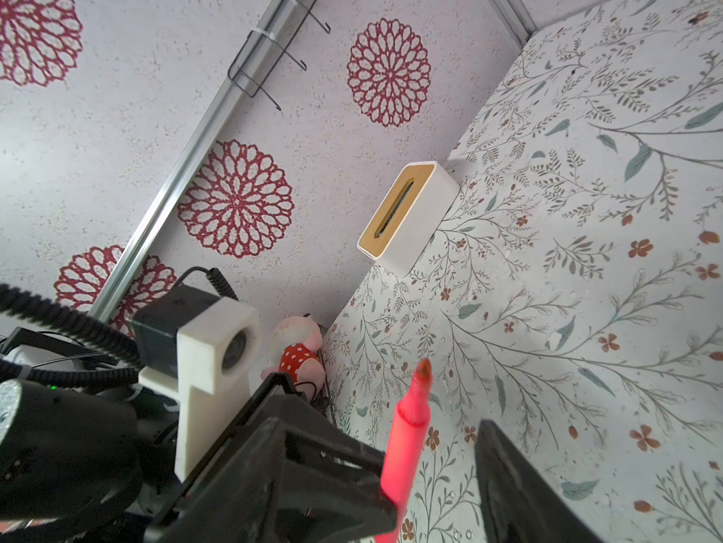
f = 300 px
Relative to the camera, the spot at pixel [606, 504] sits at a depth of 0.187 meters.
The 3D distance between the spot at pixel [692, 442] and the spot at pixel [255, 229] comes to 0.631 meters.
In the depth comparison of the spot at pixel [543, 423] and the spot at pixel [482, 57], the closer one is the spot at pixel [543, 423].
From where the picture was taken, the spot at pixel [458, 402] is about 0.309 meters away.
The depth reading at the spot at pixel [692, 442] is 0.168 meters.
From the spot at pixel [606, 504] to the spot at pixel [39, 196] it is 0.795 meters.
